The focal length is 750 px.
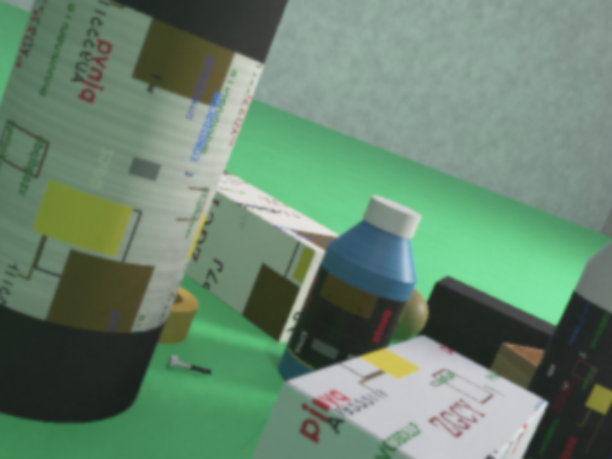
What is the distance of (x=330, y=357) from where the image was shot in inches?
15.84

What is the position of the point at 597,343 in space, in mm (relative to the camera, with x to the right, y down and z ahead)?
(150, 59, 374)

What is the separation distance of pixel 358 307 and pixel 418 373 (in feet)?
0.365

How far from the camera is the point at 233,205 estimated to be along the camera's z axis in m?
0.511

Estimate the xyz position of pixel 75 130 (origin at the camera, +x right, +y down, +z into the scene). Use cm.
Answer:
(-7.9, -3.4, 26.8)

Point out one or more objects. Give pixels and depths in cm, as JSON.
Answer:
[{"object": "block", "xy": [479, 323], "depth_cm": 59.3}]

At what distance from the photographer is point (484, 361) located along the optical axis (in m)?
0.593

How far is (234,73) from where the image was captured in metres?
0.283

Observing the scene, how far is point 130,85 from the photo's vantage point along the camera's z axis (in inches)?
10.43

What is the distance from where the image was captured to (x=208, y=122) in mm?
283

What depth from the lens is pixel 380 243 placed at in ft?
1.310

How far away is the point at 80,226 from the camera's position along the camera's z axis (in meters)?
0.274

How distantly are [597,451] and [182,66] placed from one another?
0.282 metres
